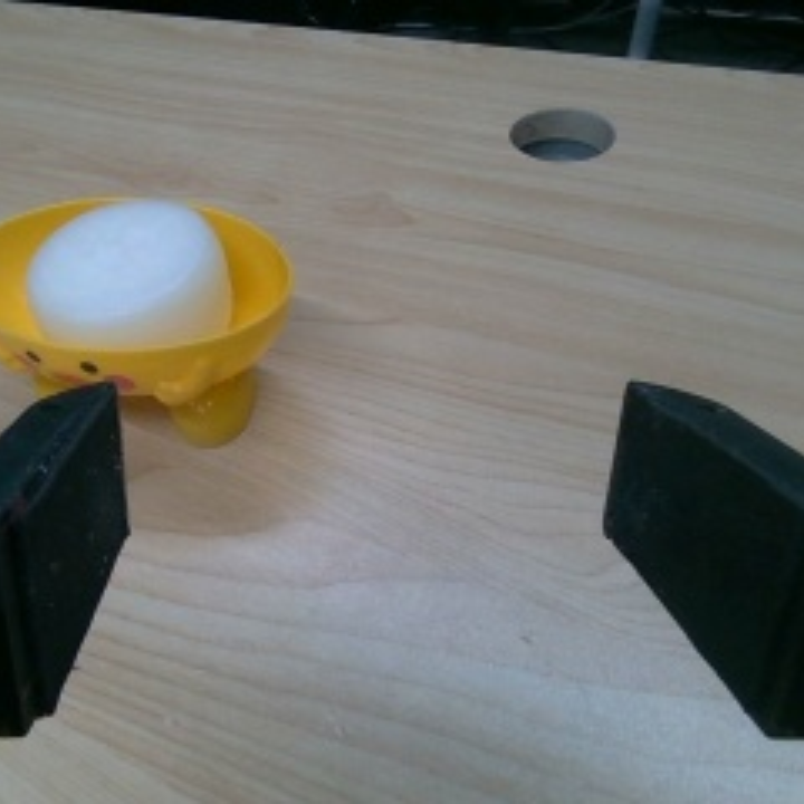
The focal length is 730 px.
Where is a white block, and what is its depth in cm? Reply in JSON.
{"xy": [132, 273], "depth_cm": 22.6}
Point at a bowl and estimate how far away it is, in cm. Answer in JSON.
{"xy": [152, 343], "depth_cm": 22.3}
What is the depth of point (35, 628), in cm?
7.1
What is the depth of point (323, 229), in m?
0.334
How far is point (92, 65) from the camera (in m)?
0.480
